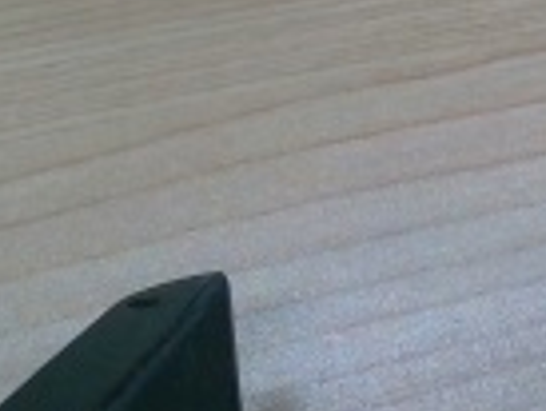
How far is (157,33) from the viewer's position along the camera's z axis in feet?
0.468

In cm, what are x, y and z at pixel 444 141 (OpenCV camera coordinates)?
(2.4, -0.9, 12.2)

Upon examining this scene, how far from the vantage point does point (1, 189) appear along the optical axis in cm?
13.1

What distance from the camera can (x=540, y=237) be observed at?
11.0 centimetres

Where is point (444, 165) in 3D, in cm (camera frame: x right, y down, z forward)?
(2.4, -0.6, 11.9)

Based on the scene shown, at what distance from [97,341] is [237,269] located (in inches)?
1.57

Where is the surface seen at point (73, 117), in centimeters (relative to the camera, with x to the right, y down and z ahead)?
(-2.7, -1.2, 13.6)

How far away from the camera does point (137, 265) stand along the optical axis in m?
0.120

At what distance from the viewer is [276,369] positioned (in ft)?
0.353

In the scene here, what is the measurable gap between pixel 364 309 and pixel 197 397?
0.035 meters

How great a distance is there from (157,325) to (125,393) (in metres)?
0.010

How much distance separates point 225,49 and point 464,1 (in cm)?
3.8

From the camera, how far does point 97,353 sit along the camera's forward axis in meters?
0.076

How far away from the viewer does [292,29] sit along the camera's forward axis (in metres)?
0.138

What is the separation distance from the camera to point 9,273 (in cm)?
12.2

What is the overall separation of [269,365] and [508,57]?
59mm

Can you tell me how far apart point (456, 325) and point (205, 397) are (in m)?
0.037

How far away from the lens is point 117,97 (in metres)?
0.137
